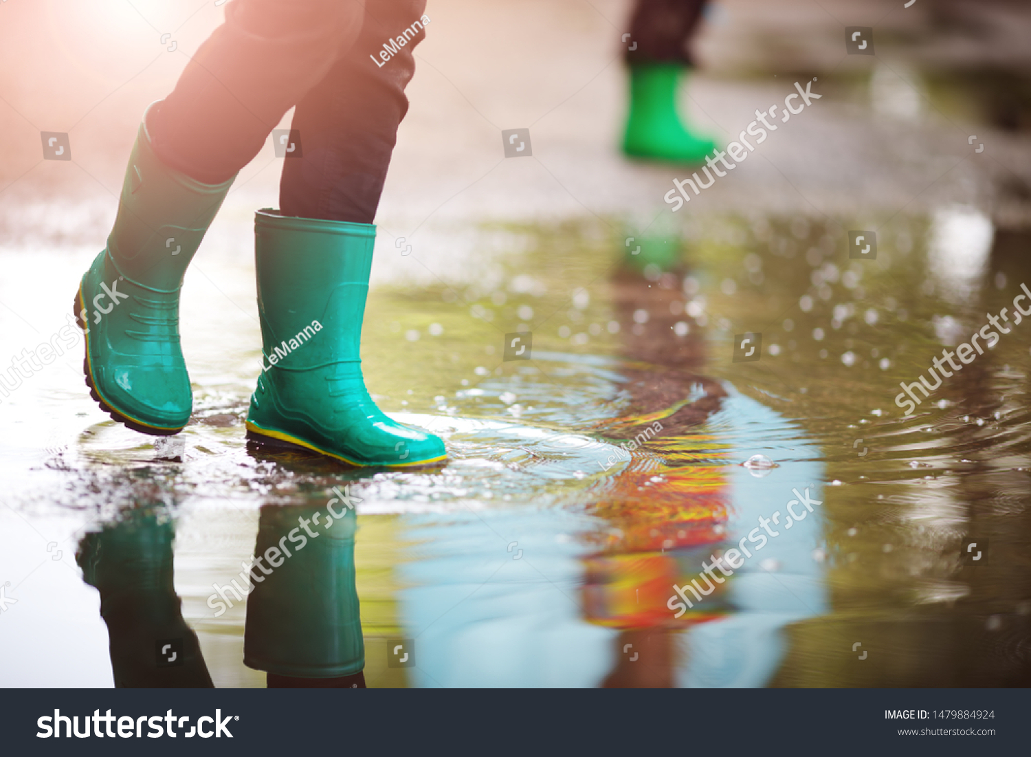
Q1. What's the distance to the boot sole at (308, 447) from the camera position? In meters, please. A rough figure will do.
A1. 1.42 m

